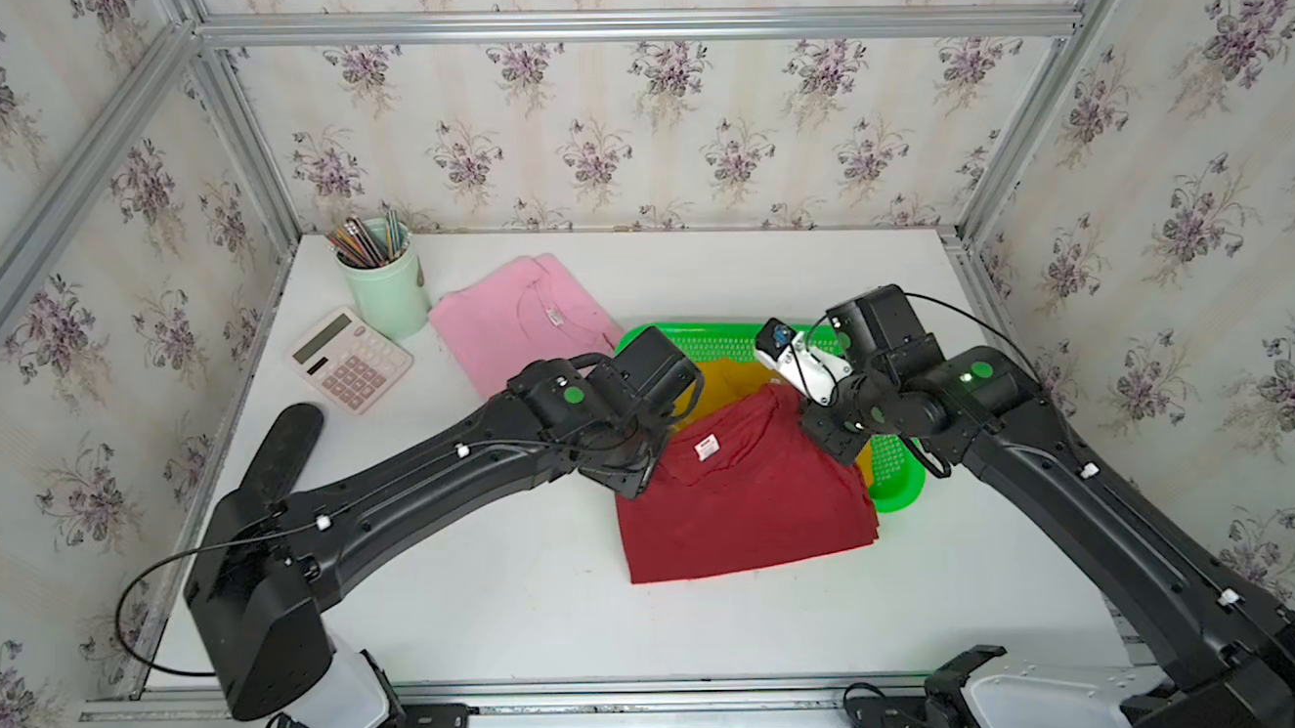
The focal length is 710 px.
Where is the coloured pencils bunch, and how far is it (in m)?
(356, 244), 1.025 m
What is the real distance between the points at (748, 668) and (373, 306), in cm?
70.2
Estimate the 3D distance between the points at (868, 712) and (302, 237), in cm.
108.1
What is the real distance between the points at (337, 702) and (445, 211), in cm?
82.4
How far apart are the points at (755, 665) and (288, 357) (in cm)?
73.9
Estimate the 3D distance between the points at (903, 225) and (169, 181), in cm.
115.7
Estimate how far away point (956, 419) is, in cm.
51.7
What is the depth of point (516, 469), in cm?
49.8
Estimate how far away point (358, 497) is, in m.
0.45
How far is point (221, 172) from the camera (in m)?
1.08
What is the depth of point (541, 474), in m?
0.52
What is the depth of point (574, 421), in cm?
52.5
